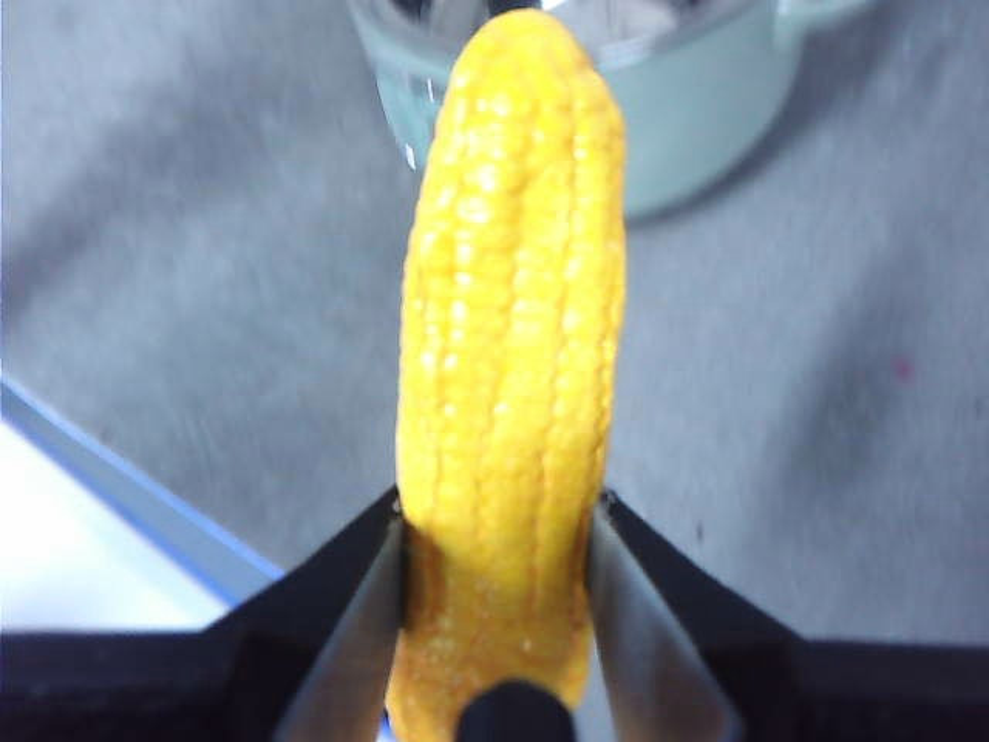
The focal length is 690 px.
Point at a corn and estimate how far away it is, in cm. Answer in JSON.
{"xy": [513, 300], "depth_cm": 10.7}
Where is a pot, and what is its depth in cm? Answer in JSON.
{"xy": [699, 73], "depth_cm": 30.2}
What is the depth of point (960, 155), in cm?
39.3
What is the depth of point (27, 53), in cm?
55.7
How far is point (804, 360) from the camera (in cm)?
36.8
